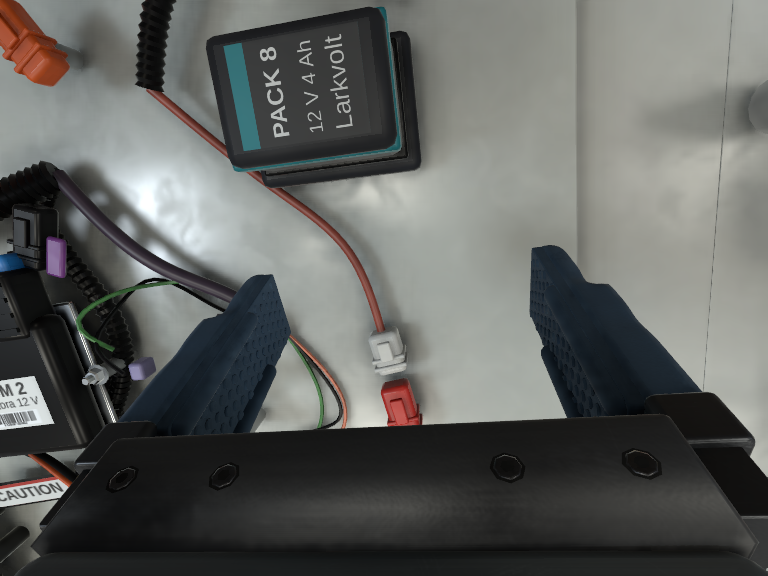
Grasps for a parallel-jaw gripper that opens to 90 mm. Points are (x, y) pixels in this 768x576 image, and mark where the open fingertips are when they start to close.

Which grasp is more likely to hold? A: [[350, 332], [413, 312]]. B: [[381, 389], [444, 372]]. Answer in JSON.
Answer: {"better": "A", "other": "misses"}

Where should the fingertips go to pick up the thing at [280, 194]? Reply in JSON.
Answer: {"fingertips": [[343, 276], [379, 256]]}

